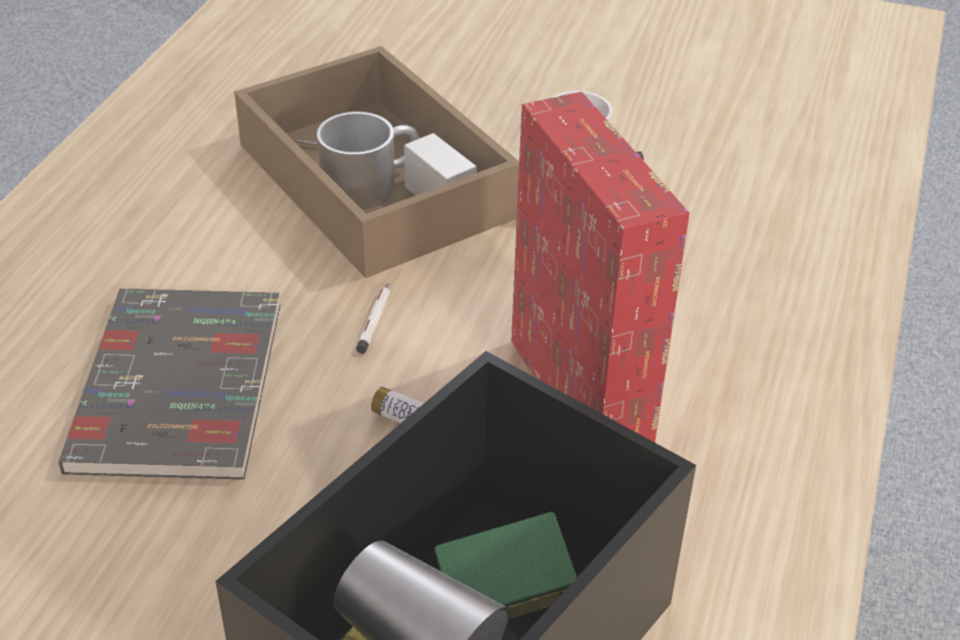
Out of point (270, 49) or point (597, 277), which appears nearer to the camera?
point (597, 277)

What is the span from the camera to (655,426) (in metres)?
1.206

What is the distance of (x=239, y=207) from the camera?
1.512m

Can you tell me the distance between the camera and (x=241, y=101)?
1548 mm

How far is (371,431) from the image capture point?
4.104ft

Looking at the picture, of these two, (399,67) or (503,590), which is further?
(399,67)

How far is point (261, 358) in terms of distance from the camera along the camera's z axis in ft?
4.261

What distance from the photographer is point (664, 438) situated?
1251 mm

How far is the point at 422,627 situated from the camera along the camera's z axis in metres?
0.902

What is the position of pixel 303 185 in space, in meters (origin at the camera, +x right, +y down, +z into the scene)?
(-0.196, -0.149, 1.476)

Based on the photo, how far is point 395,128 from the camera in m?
1.513

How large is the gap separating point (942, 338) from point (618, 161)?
1.587 meters

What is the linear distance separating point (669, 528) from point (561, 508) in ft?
0.435

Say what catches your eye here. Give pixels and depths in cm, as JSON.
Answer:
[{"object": "mug", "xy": [361, 168], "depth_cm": 147.1}, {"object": "marker", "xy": [373, 320], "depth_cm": 135.4}]

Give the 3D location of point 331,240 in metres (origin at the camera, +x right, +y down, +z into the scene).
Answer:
(-0.163, -0.087, 1.465)

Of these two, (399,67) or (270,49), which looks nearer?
(399,67)

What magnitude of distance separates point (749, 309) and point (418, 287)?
0.348 meters

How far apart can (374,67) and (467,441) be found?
684 mm
